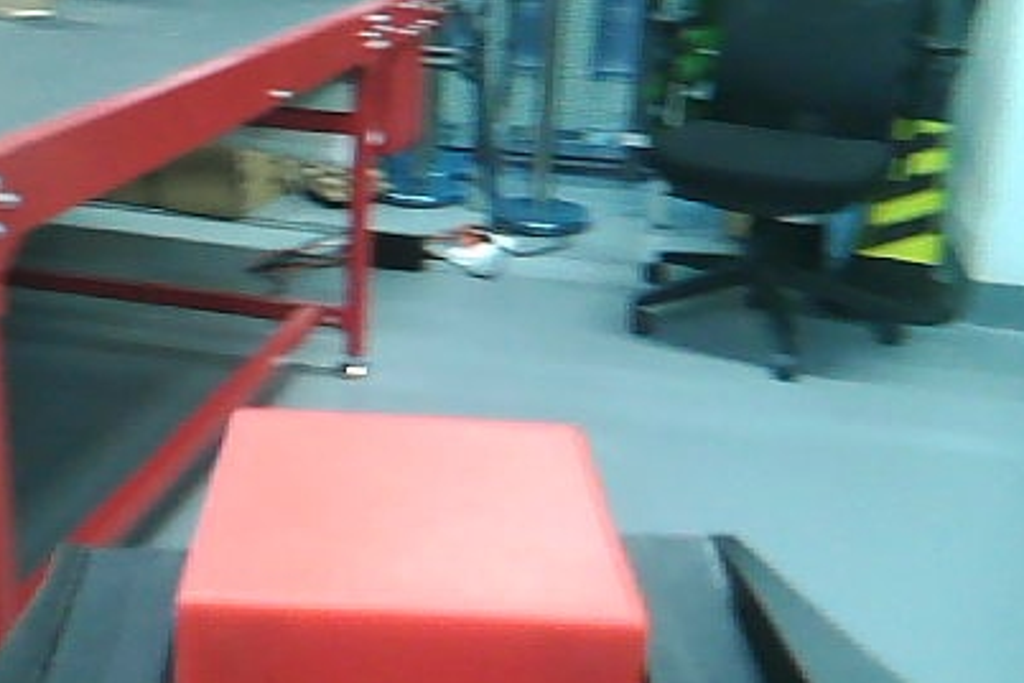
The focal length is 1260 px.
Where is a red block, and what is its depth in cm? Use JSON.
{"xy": [413, 623], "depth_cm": 9.5}
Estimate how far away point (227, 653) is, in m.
0.092
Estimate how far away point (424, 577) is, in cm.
9.6
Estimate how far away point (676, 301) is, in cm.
300.1
